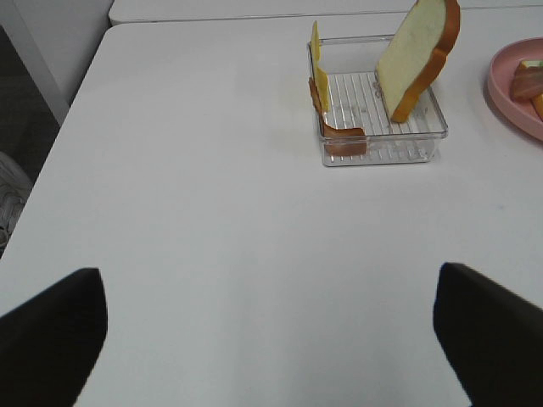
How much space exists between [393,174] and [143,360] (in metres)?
0.31

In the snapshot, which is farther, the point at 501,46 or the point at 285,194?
the point at 501,46

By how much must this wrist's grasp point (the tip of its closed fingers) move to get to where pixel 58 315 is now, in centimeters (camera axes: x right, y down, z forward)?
(-4.8, -0.2, -2.6)

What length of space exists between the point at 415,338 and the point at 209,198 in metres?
0.24

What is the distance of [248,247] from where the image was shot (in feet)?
1.36

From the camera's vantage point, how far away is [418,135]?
444 millimetres

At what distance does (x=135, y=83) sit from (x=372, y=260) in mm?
410

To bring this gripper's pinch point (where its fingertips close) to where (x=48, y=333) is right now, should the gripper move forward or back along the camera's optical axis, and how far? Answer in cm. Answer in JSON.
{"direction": "back", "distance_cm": 2.9}

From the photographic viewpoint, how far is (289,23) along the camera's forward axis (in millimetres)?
680

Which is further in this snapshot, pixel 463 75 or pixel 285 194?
pixel 463 75

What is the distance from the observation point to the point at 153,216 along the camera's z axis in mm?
442

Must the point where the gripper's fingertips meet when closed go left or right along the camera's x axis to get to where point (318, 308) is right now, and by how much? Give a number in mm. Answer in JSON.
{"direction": "right", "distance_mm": 43}

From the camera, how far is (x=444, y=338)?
117 mm

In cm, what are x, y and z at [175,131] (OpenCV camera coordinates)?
(-11.9, -6.8, 52.8)

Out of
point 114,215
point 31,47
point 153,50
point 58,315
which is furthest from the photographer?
point 153,50

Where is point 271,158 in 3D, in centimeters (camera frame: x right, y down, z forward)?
(0.1, -3.0, 49.0)

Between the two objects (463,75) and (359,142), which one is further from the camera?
(463,75)

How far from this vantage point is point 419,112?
1.657 ft

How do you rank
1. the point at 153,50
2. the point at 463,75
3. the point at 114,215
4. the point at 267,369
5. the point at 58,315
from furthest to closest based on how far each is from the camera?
1. the point at 153,50
2. the point at 463,75
3. the point at 114,215
4. the point at 267,369
5. the point at 58,315

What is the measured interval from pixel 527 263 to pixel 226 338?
28.2cm

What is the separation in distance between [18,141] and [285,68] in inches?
55.44

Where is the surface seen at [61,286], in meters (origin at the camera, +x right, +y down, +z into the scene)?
(-0.051, 0.025, 0.103)

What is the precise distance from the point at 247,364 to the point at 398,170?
0.866ft

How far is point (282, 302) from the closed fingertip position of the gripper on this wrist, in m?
0.27

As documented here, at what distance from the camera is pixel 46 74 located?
563 mm

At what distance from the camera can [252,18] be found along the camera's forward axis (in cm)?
69.6

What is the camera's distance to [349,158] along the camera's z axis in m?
0.48
